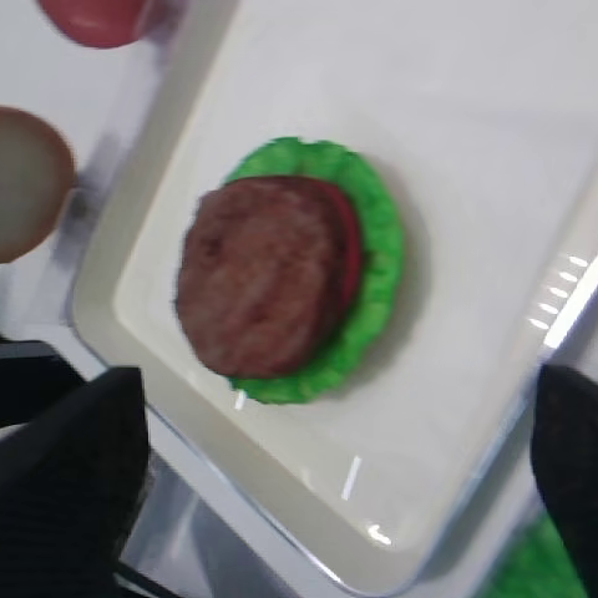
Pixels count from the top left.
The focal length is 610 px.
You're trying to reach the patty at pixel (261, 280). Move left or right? Left.
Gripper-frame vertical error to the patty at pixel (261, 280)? Down 27 millimeters.
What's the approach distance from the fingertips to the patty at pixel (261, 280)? 134 millimeters.
